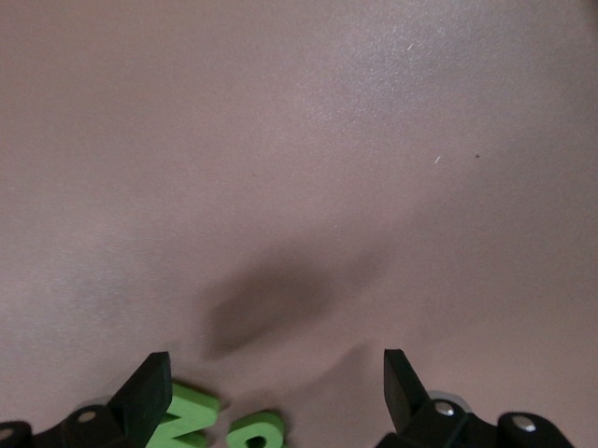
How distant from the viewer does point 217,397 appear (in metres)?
0.171

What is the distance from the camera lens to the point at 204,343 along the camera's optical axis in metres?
0.168

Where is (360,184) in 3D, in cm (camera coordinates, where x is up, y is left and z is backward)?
(1.8, -2.6, -16.1)

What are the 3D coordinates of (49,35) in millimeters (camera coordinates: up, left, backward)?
(81, 107, -152)

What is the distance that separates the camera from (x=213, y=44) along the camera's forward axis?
6.05 inches

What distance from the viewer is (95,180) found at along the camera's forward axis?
6.26 inches

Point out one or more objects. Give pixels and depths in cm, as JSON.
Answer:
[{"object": "green letters", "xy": [196, 412], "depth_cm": 16.4}]

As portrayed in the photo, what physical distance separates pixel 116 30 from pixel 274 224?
107 millimetres

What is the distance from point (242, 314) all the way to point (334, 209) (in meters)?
0.064

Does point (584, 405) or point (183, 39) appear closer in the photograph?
point (183, 39)

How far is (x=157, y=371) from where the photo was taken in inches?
5.32

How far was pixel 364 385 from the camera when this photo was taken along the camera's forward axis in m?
0.172

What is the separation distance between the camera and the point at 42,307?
16.5cm

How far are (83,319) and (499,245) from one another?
0.640 ft

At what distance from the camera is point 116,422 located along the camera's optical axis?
102 millimetres

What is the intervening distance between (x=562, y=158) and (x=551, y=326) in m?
0.079
